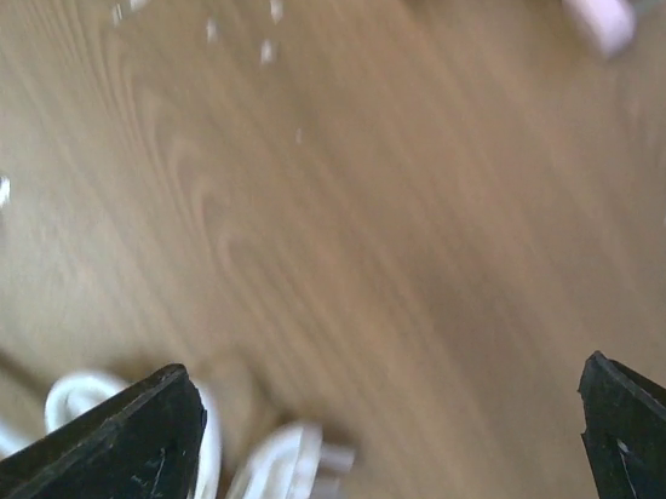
Q: From the camera's view, which way should the gripper move to get away from the white plug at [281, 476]: left or right?
A: right
Q: After giving the photo a quarter turn to the right, is the gripper above or below the white plug?
A: below
